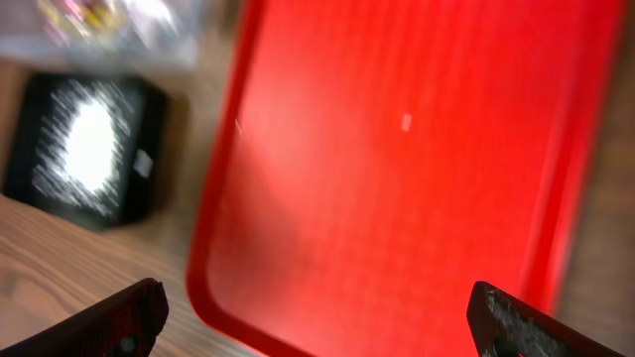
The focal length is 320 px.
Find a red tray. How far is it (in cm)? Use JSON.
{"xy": [398, 149], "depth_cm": 26.9}
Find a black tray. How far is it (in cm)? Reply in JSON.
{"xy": [89, 149], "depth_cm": 43.5}
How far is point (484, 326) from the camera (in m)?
0.086
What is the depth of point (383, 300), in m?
0.260
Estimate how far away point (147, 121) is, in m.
0.363
